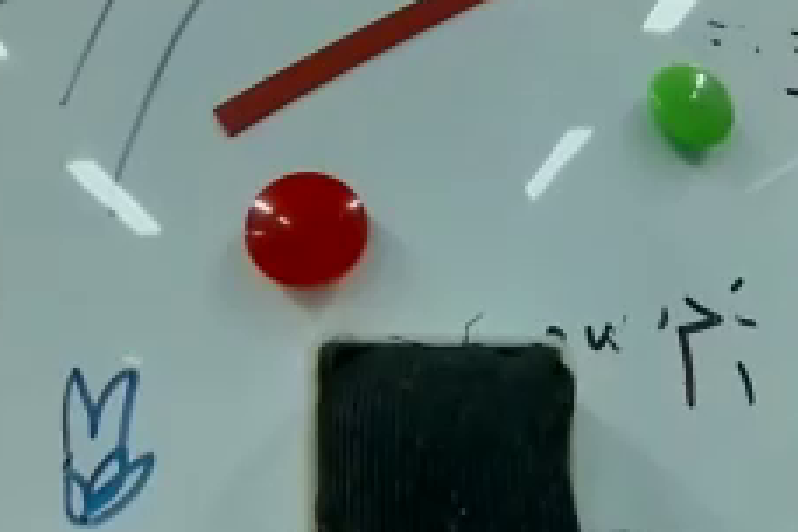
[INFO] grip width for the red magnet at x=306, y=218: 3 centimeters
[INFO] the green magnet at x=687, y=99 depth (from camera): 15 centimeters
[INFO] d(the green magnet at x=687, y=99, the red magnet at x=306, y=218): 12 centimeters
